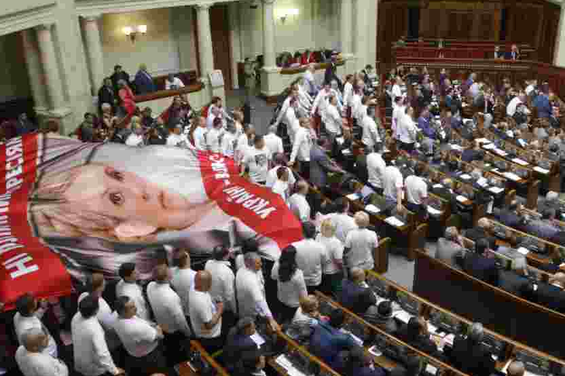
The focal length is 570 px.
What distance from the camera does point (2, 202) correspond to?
6704 millimetres

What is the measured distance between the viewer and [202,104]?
51.5ft

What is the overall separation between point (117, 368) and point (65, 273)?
1144 millimetres

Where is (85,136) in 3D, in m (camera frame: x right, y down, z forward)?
(-3.53, -0.92, 10.08)

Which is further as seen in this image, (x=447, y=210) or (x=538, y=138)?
(x=538, y=138)

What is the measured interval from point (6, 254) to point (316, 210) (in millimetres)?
4940

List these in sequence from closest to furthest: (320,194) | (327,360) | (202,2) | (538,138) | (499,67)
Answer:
(327,360)
(320,194)
(538,138)
(202,2)
(499,67)

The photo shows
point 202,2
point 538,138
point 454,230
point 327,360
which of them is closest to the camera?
point 327,360

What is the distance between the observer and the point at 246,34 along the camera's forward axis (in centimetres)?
1914

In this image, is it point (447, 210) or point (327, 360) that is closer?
point (327, 360)

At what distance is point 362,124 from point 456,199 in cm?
355

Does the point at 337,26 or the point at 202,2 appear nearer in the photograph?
the point at 202,2

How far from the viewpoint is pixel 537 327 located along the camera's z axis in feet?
22.2

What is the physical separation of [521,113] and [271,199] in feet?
29.8

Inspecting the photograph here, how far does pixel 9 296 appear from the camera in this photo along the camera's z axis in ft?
17.7

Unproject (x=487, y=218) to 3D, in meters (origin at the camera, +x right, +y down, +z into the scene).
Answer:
(3.28, 0.48, 9.20)

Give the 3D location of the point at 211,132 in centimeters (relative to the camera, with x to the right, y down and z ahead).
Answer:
(-130, -102, 1036)

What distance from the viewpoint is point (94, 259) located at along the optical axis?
6.03 metres

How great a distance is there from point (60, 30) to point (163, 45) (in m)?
5.18

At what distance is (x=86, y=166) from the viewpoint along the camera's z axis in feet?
24.2

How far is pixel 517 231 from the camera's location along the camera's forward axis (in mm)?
8203

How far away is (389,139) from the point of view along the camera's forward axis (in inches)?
480

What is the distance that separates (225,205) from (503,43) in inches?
660
